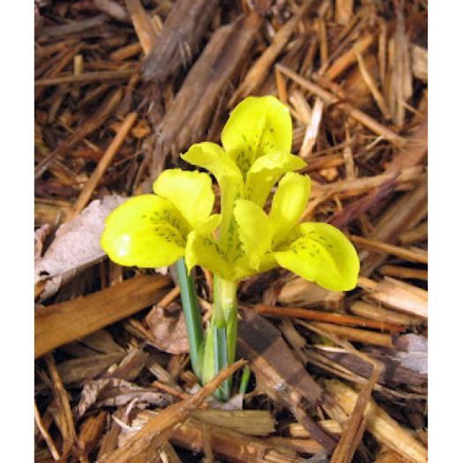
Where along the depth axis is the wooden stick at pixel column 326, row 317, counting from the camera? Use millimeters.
267
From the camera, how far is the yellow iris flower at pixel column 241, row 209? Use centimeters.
22.1
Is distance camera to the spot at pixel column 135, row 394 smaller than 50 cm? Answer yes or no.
Yes.
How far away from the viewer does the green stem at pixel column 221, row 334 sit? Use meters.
0.239
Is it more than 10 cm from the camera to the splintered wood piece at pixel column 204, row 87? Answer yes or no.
Yes.
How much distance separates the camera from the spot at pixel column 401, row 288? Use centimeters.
27.5
